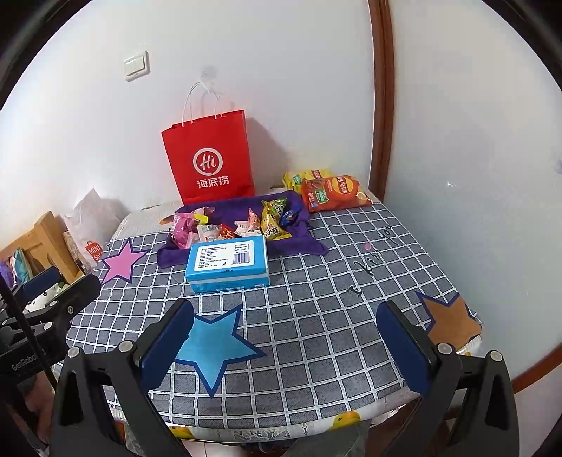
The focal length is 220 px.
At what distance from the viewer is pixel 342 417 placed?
214 millimetres

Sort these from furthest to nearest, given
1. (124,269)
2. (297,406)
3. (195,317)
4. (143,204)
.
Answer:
(143,204) > (124,269) > (195,317) > (297,406)

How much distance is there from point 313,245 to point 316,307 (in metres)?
0.147

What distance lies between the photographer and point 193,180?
57.1 centimetres

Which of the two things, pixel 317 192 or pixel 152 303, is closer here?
pixel 152 303

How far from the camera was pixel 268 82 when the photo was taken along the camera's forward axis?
53.1cm

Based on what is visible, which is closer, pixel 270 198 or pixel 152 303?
pixel 152 303

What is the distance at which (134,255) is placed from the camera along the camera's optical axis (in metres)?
0.488

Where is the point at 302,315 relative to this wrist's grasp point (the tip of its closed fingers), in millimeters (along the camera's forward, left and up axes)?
(220, -29, -93)

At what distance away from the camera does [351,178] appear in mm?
600

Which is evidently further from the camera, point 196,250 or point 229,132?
point 229,132

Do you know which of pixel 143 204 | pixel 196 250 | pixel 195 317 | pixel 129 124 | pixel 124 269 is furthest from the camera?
pixel 143 204

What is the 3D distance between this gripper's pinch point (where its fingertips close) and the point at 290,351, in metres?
0.218

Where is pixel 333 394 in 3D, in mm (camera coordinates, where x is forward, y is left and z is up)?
(241, -68, -219)

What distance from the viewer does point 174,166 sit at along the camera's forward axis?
0.529m

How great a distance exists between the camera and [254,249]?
401 millimetres

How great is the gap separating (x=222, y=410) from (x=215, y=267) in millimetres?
244

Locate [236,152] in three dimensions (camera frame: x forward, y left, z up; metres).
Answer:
(0.538, 0.132, 0.233)

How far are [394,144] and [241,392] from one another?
2.685ft

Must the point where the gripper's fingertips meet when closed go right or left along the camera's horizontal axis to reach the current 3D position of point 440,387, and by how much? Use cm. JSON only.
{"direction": "right", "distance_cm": 5.0}

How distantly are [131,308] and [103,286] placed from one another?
143mm

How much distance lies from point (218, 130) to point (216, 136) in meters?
0.017

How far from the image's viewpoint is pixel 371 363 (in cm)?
26.9

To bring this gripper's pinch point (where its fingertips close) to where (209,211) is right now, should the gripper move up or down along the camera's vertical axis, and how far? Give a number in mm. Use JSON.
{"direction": "up", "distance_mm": 109}

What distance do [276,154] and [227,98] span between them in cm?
25.3

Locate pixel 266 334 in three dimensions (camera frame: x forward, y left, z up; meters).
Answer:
(0.322, 0.030, -0.153)

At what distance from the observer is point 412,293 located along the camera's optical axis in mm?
358
